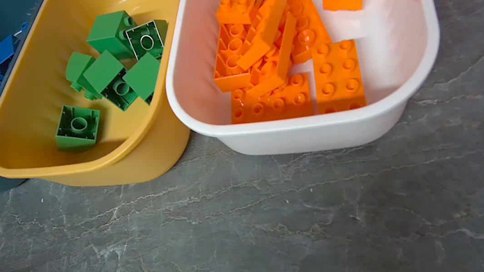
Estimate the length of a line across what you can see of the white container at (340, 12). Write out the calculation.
Real span ≈ 16.8 cm
Edges: (178, 12), (435, 12)
Apparent span = 435 − 178 = 257 px
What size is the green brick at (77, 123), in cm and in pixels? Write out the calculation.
Real span ≈ 3.9 cm
Edges: (74, 151), (80, 108)
Apparent span = √((80 − 74)² + (151 − 108)²) = 43 px
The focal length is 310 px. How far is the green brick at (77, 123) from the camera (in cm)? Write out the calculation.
Depth = focal length × real span / apparent span = 310 × 3.9 / 43 = 28.1 cm
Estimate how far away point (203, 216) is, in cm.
22.9
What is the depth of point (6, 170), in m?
0.219
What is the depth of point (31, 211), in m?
0.288
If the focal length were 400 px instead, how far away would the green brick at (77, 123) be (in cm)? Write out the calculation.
Depth = focal length × real span / apparent span = 400 × 3.9 / 43 = 36.3 cm
